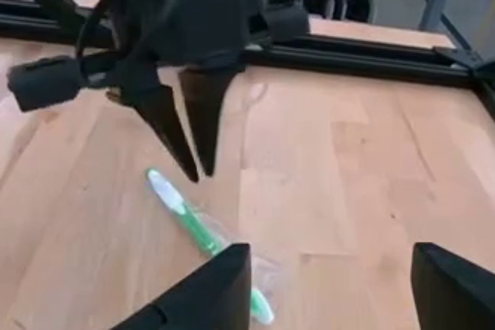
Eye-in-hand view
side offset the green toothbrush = 85 millimeters to the left
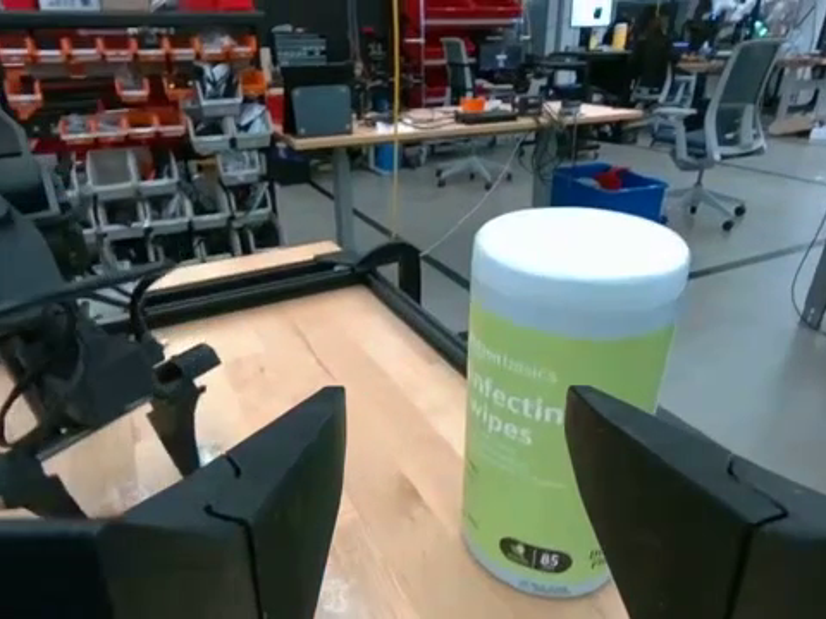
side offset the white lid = 77 millimeters to the right
